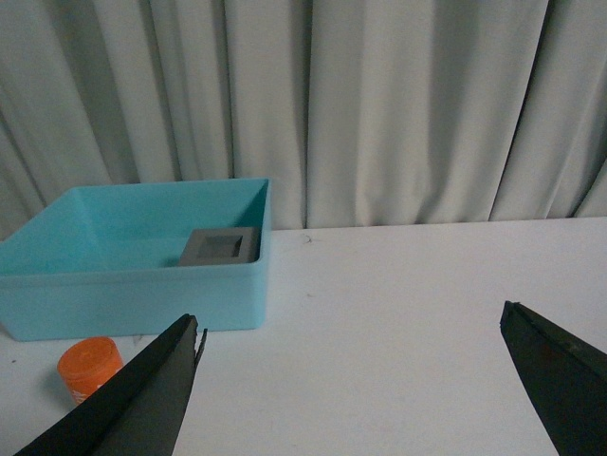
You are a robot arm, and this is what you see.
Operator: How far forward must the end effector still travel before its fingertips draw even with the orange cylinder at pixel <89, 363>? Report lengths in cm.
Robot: about 14.1 centimetres
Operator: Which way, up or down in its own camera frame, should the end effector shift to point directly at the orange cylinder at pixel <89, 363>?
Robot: down
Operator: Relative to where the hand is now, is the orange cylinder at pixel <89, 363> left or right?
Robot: left
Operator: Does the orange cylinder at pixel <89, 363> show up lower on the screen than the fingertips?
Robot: yes
